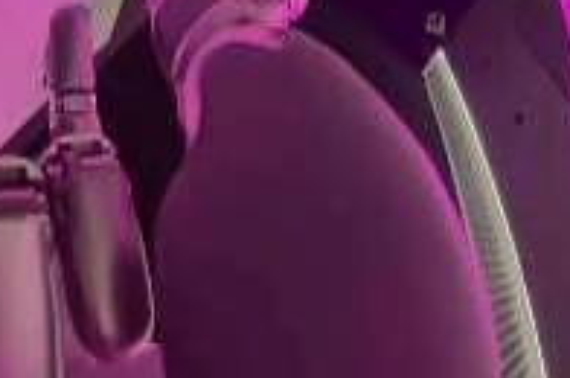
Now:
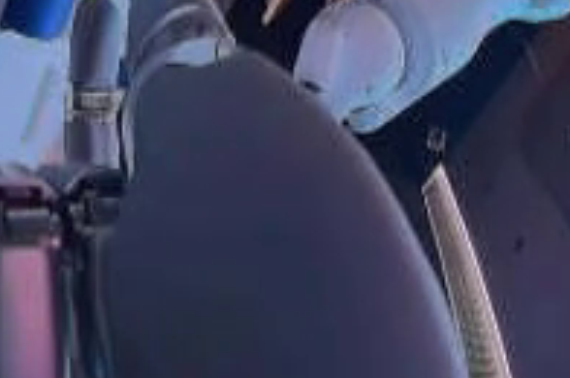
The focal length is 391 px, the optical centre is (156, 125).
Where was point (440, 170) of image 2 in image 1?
[440, 53]
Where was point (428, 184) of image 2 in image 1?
[429, 68]
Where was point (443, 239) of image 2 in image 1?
[444, 118]
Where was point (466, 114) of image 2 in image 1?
[464, 1]
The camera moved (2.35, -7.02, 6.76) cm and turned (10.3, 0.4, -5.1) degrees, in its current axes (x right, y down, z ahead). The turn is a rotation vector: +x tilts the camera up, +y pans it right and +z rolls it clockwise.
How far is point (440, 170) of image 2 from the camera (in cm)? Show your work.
Same point in image 1: (440, 53)
Lens distortion: too large to triangulate
Estimated depth ≈ 255.8 cm
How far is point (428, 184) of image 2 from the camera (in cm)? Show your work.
Same point in image 1: (429, 68)
Lens distortion: too large to triangulate
Estimated depth ≈ 260.2 cm
